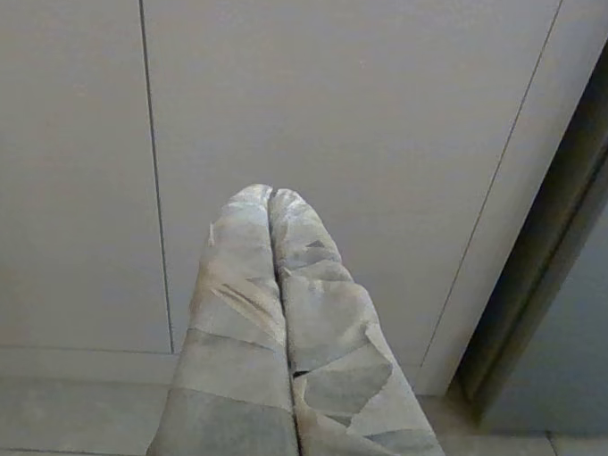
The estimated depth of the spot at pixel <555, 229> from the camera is 0.937 m.
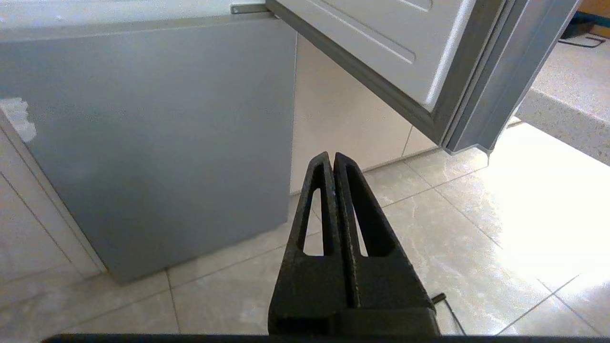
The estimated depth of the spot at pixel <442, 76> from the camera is 0.327 m.
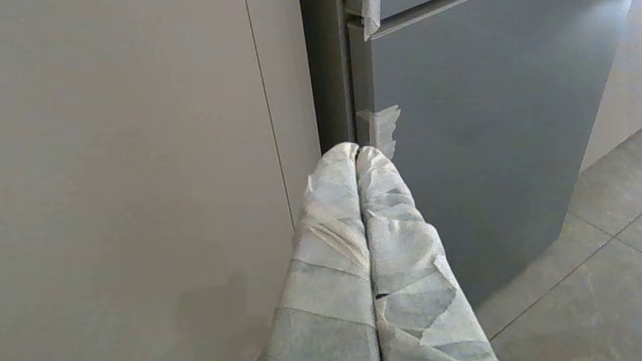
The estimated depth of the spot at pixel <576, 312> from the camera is 1.151 m.
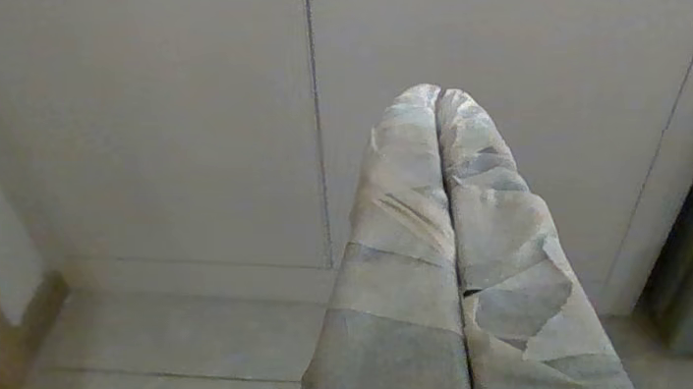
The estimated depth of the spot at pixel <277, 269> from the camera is 1.233 m.
